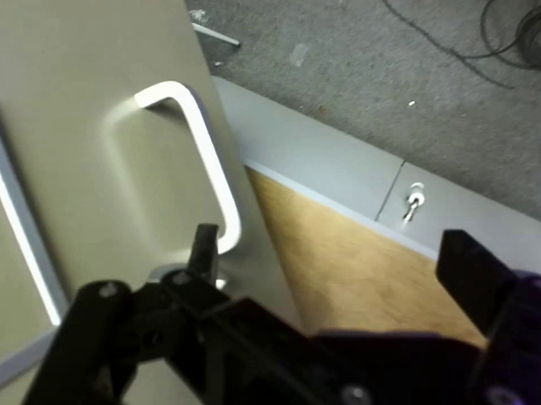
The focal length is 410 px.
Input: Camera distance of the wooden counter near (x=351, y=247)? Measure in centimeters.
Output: 43 cm, roughly.
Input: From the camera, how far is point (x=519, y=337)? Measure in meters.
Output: It's about 0.09 m away.
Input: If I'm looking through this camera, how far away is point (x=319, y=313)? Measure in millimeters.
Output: The camera is 452 mm from point (x=319, y=313).
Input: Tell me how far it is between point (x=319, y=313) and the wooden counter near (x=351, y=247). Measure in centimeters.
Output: My estimate is 8 cm.
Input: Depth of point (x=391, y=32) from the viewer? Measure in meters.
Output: 1.19 m, roughly.
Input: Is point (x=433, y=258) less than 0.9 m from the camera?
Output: Yep
